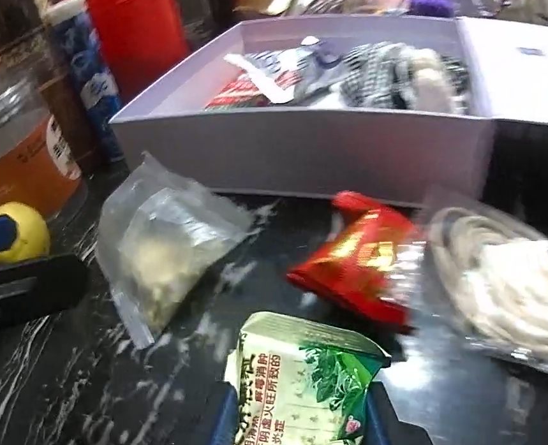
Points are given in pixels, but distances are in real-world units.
Q1. Measure the straight-line distance from the spot at 139,264 to the spot at 224,331. Roughly is fine.
A1. 52 mm

Q2. What's the distance to the spot at 365,382 from the camera position? Roughly is fine.
A2. 105 mm

Q3. Does the spot at 402,257 lie beyond 360 mm of the camera? Reply YES or NO.
A3. NO

Q4. Estimate the distance between the camera and the spot at 139,264. Roughly is fine.
A4. 180 mm

Q5. Tell me the distance from the camera to the spot at 23,435. Roughly is fine.
A5. 142 mm

